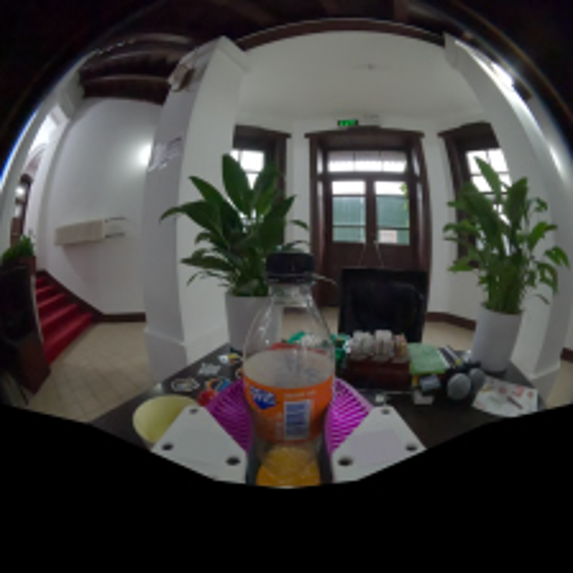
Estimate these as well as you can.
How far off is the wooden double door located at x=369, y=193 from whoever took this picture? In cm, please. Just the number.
370.4

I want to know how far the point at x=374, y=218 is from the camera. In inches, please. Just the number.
149.0

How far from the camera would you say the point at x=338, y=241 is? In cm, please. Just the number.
414.3

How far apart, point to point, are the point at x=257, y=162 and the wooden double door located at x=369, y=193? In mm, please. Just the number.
2200

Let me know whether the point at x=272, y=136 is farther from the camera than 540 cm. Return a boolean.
false

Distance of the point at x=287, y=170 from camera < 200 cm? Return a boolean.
false

